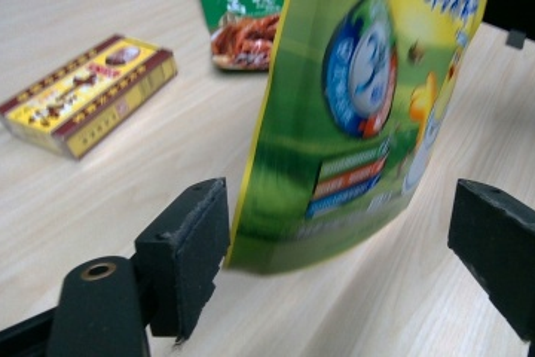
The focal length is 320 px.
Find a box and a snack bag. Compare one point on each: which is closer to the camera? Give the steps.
Box: pixel (88, 92), depth ≈ 23.8 cm
Snack bag: pixel (244, 33), depth ≈ 33.2 cm
Depths: 23.8 < 33.2
Closer to the camera: box
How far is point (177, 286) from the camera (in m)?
0.066
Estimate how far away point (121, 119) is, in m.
0.251
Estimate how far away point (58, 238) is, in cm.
19.2
